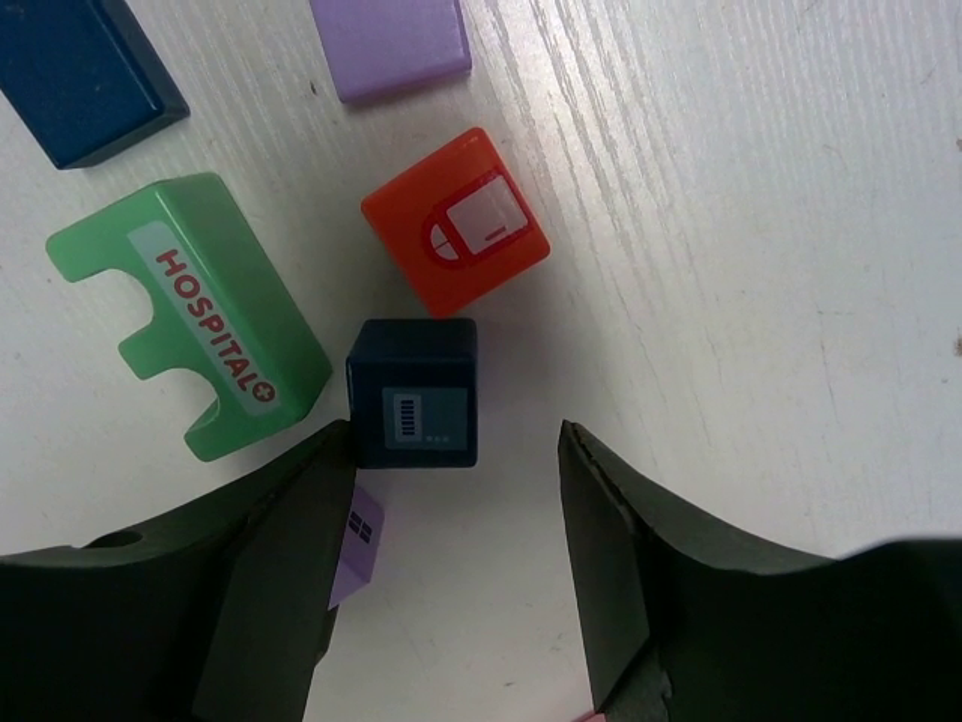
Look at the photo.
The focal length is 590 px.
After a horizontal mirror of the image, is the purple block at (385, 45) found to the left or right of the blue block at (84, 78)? left
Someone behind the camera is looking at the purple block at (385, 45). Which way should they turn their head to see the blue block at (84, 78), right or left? left
